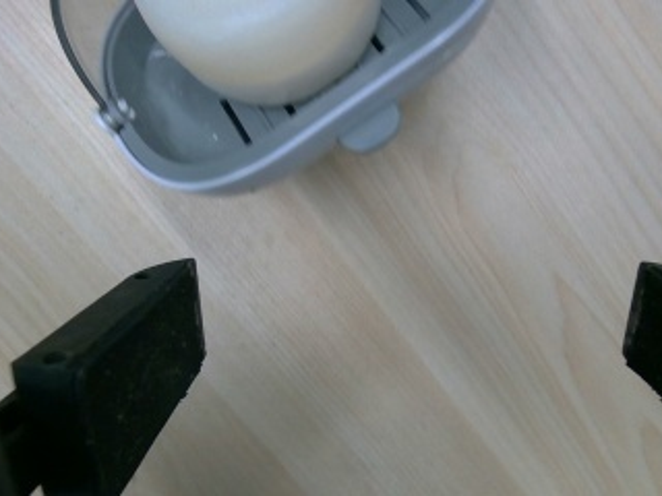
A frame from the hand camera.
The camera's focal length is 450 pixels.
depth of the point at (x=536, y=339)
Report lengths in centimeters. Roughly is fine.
around 20 centimeters

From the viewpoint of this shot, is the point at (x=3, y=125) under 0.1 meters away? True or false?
false

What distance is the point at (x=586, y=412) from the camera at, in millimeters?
around 201 millimeters

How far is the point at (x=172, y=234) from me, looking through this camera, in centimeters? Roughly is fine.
around 19 centimeters

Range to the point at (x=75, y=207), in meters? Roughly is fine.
around 0.19 meters

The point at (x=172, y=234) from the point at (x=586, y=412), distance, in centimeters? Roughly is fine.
around 20 centimeters

